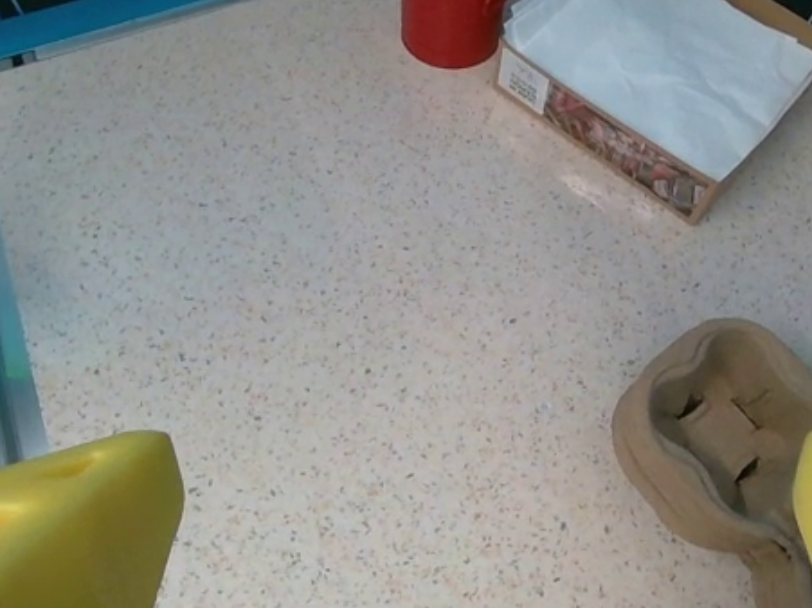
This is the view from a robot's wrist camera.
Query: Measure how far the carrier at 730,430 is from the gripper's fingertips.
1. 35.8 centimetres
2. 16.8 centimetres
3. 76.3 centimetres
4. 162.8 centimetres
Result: 1. 35.8 centimetres
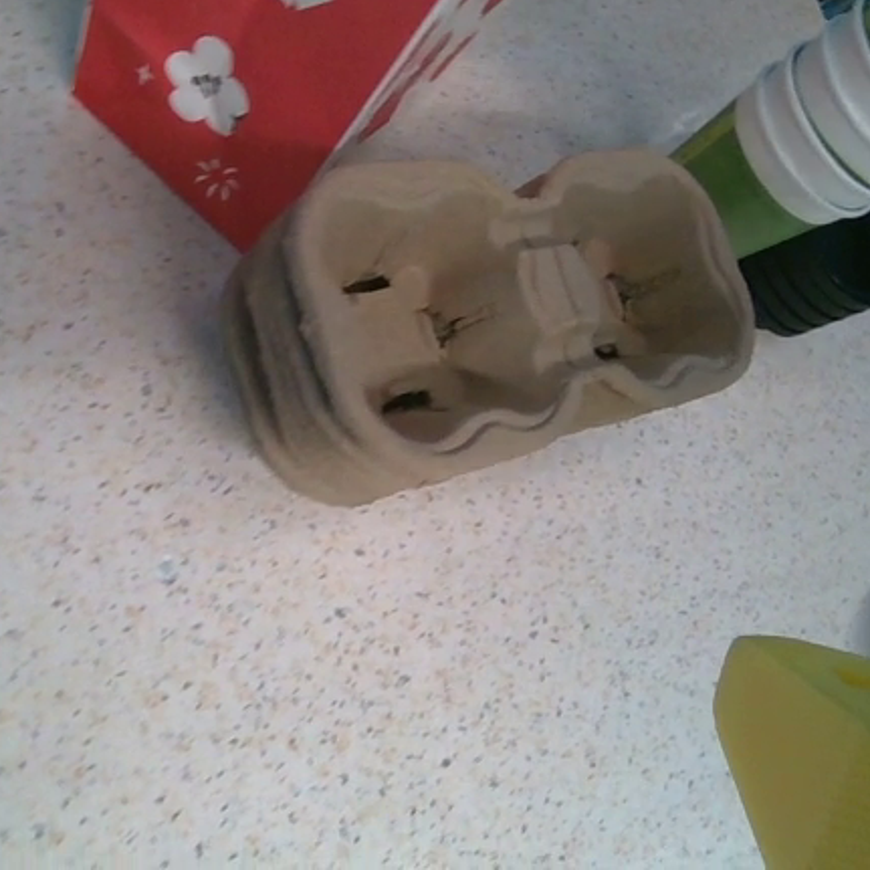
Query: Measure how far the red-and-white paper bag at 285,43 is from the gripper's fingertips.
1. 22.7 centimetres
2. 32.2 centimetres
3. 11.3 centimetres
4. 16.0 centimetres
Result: 1. 22.7 centimetres
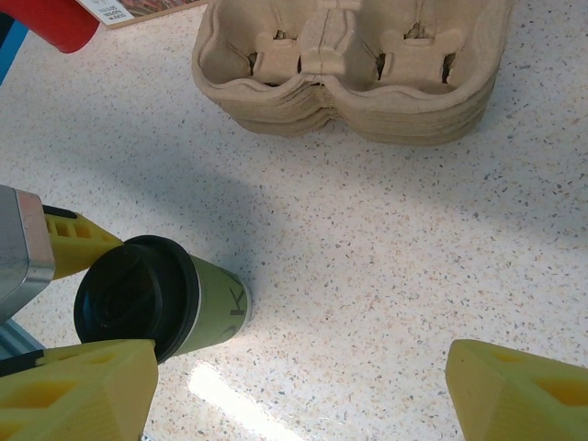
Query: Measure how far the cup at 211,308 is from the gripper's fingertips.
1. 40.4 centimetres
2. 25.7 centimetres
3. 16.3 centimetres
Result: 3. 16.3 centimetres
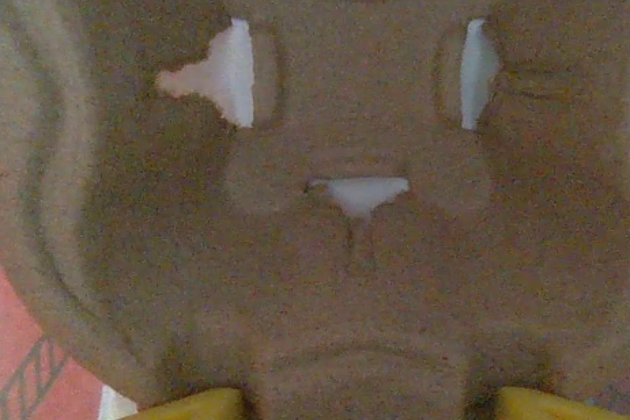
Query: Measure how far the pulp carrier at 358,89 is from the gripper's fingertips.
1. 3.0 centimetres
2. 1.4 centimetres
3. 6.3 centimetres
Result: 3. 6.3 centimetres
